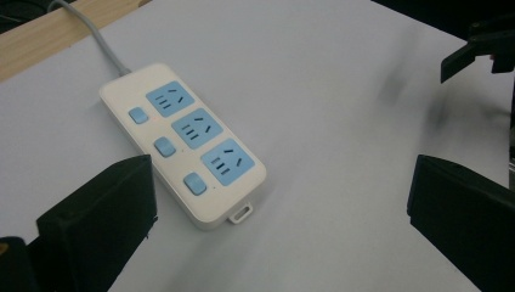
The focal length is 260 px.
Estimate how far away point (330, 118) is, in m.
0.30
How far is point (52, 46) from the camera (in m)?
0.32
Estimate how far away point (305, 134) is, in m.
0.28
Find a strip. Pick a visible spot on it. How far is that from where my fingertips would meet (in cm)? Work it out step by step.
Where the fingertips would meet: pixel (280, 163), depth ≈ 11.4 cm
Strip: pixel (182, 142), depth ≈ 22.3 cm
Ahead = object depth - fingertip depth = 22.3 - 11.4 = 10.9 cm
Right of the fingertips ≈ -7.3 cm
Down from the fingertips ≈ -1.0 cm
Distance = √(ahead² + right² + down²) = √(10.9² + (-7.3)² + (-1.0)²) = 13.2 cm
